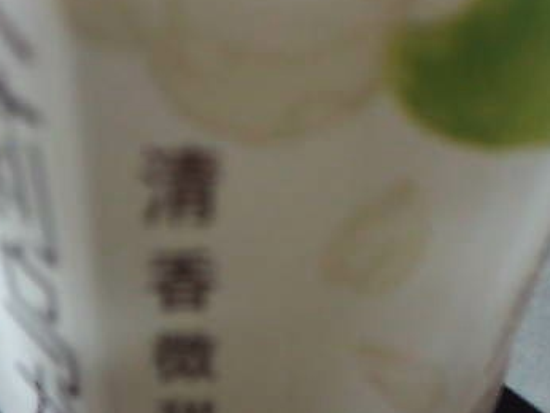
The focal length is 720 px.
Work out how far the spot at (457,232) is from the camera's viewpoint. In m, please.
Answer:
around 0.062m
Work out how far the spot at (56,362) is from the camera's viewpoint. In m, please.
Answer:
around 0.066m
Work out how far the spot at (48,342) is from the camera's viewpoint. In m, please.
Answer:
around 0.064m
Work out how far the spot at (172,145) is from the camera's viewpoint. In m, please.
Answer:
around 0.049m
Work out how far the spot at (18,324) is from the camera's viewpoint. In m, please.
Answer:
around 0.065m
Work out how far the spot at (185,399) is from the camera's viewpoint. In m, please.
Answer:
around 0.061m
